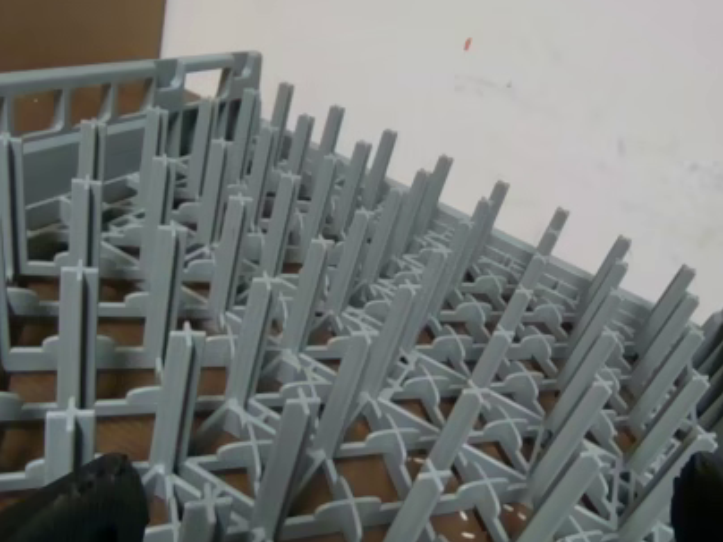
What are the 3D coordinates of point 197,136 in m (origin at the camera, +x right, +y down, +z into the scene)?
(-0.143, -0.118, 0.524)

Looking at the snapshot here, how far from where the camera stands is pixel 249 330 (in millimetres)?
276

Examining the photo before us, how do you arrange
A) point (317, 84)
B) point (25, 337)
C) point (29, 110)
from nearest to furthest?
point (25, 337) → point (29, 110) → point (317, 84)

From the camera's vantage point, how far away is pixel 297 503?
26.3 cm

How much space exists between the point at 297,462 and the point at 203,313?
0.540ft

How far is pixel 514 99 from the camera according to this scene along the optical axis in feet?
1.815

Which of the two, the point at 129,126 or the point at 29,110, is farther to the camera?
the point at 129,126

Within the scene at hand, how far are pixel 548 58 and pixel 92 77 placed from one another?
14.98 inches

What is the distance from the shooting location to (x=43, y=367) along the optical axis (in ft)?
0.976

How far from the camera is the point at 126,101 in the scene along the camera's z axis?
1.502 feet

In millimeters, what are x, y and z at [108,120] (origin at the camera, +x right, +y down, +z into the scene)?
(-177, -105, 421)

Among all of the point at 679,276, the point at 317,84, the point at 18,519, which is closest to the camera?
the point at 18,519

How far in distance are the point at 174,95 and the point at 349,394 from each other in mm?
321

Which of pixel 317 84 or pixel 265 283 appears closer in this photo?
pixel 265 283

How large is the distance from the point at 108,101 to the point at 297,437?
31.2cm

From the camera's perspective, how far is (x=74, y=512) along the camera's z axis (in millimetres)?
78

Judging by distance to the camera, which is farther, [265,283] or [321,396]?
[321,396]

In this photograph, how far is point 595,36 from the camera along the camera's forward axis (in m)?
0.507

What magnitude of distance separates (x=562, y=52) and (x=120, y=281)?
0.420m

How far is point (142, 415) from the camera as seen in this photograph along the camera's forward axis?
0.287 metres

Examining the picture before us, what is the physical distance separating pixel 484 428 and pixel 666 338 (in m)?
0.179

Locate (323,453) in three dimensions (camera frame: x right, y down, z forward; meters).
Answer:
(-0.018, 0.089, 0.284)

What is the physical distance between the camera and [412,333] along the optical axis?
368 mm
